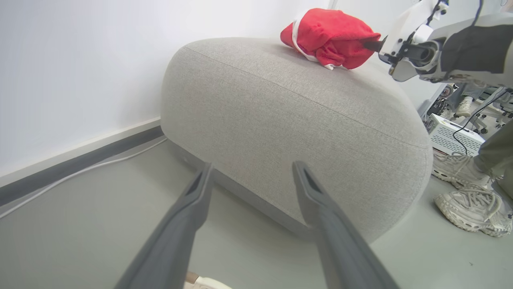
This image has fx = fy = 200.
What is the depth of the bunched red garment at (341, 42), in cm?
36.9
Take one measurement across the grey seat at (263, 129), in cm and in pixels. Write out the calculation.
True size ≈ 51.6 cm
Endpoints: (161, 102), (429, 173)
Size in pixels = √((429 - 161)² + (173 - 102)²) = 277 px
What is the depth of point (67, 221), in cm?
37.7
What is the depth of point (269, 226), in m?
0.519
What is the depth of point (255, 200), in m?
0.422
